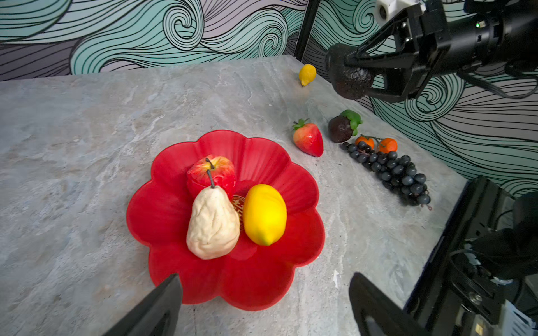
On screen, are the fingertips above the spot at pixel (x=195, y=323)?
Yes
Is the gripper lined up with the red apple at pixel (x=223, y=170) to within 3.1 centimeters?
No
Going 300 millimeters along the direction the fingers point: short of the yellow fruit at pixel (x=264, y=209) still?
No
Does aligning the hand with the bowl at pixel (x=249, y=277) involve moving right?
No
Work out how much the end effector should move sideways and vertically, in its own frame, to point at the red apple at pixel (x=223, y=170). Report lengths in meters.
Left 0.054 meters / down 0.025 meters
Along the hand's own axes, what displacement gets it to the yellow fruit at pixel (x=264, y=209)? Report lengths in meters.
Right 0.001 meters / down 0.059 meters / forward 0.134 meters
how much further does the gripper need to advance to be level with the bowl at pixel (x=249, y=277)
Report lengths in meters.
Approximately 0.091 meters
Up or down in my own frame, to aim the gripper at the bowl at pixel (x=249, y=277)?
Down
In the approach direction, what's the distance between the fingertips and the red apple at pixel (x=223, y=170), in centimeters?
Approximately 17.0 centimeters
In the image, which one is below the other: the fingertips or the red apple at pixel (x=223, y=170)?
The fingertips
